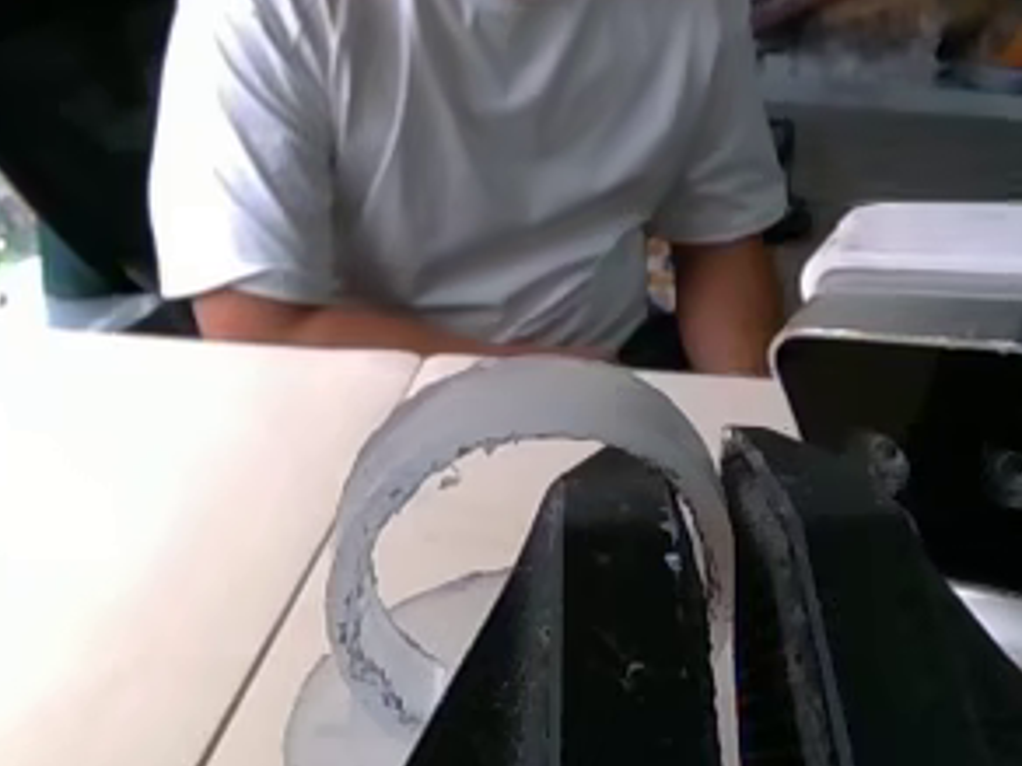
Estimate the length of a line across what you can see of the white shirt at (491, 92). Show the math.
Physical size: about 46.4 cm
Endpoints: (170, 47), (763, 131)
Size in the image = sqrt((763 - 170)^2 + (131 - 47)^2) = 599 px
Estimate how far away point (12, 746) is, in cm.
44.4
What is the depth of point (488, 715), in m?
0.073
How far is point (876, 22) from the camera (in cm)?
149.3
